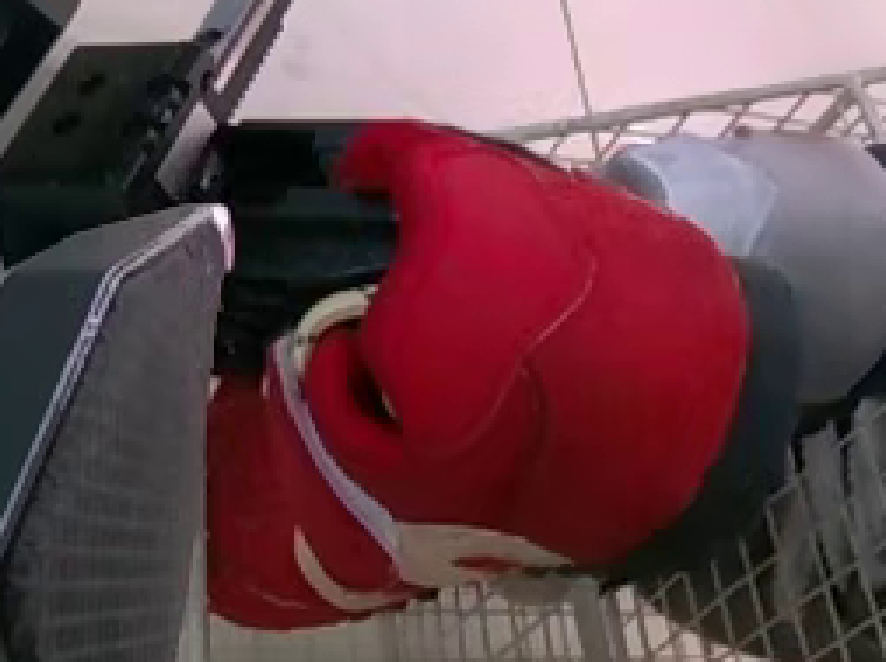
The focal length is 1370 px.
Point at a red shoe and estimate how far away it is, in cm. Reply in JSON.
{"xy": [558, 390], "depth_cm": 18.4}
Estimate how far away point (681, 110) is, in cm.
30.5
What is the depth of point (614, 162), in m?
0.261
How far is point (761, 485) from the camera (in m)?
0.200
